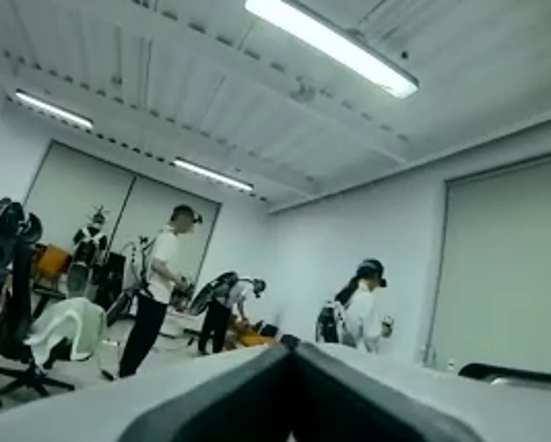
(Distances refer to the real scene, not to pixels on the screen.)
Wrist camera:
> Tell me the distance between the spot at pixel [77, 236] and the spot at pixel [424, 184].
approximately 4.88 meters
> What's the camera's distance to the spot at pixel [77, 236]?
approximately 4.47 meters
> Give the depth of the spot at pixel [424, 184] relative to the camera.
approximately 2.97 meters
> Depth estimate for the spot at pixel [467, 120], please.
approximately 2.33 meters
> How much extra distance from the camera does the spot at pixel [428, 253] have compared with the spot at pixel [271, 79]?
approximately 0.37 meters
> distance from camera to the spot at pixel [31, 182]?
approximately 4.37 meters
